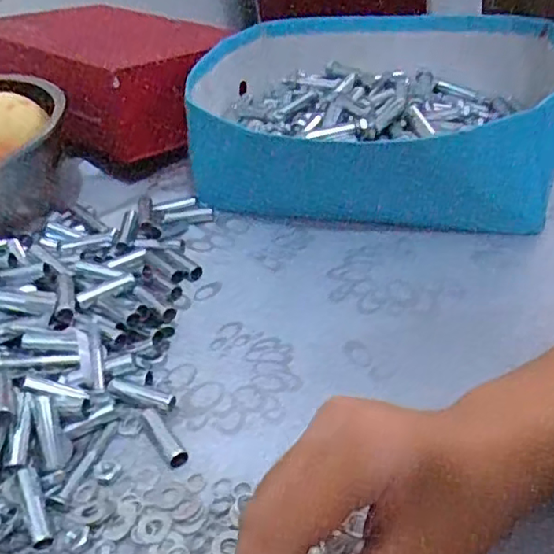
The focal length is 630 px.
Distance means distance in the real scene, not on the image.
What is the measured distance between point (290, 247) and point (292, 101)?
136mm

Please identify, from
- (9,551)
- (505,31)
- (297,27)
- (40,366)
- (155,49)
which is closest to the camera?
(9,551)

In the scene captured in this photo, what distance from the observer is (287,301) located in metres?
0.434

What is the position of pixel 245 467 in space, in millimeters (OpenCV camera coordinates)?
(-16, 100, 328)

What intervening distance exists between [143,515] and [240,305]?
0.163m

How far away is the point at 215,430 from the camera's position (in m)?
0.355

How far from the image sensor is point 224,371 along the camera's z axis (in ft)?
1.283

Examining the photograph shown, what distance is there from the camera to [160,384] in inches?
15.20

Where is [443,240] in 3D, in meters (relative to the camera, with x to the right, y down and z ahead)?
(0.124, -0.027, 0.461)

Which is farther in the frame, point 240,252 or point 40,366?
point 240,252

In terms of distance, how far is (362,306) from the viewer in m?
0.418

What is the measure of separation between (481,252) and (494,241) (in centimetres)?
1.6

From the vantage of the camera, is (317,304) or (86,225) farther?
(86,225)

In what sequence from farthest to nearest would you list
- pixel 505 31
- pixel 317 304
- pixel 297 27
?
pixel 297 27, pixel 505 31, pixel 317 304

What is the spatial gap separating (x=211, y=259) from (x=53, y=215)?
0.140m

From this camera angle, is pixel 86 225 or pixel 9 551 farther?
pixel 86 225

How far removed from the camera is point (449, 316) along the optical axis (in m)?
0.396

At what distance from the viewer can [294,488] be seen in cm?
19.1

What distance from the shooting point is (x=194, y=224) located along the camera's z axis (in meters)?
0.522

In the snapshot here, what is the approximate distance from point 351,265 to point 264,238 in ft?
0.262

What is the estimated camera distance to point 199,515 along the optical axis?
311 mm

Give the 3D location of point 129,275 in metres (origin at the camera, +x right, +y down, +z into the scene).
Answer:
(-0.100, -0.001, 0.435)

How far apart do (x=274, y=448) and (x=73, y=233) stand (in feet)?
0.842
